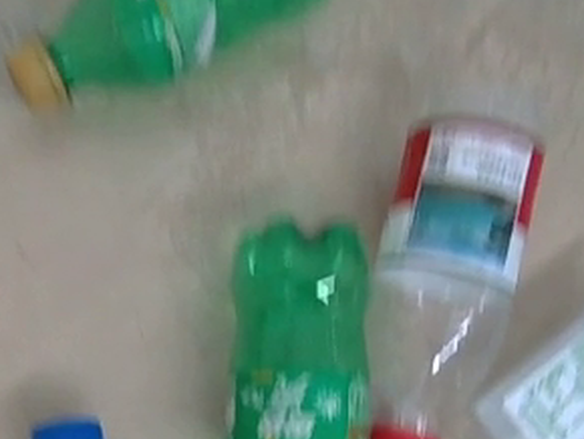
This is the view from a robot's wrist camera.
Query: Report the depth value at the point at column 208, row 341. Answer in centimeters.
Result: About 36.7 cm from the camera.
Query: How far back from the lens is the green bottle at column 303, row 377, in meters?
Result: 0.310 m.
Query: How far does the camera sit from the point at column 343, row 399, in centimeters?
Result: 31.1 cm or so.
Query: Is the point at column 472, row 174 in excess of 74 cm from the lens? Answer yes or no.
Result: no
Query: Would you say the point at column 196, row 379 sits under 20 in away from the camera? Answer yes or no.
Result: yes
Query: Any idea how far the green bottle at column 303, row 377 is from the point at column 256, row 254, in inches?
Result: My estimate is 2.3 in.
